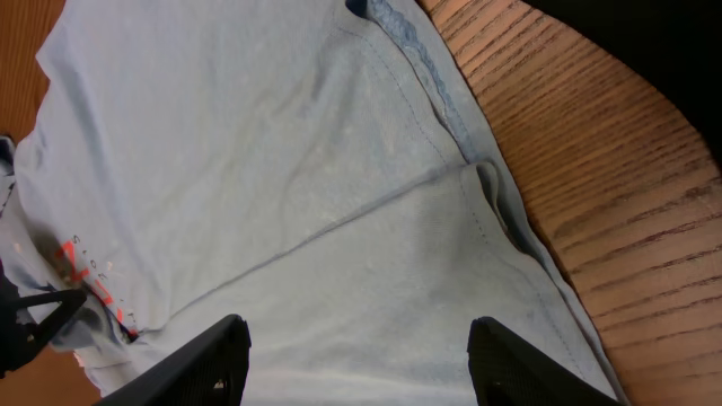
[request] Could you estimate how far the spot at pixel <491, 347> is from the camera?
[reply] Depth: 80 mm.
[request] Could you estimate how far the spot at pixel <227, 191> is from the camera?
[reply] Depth: 243 mm.
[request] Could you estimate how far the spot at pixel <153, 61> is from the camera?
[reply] Depth: 227 mm.
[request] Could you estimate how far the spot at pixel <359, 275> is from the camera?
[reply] Depth: 217 mm.
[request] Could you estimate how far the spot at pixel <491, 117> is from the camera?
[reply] Depth: 148 mm.
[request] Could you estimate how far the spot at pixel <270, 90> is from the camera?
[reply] Depth: 195 mm.
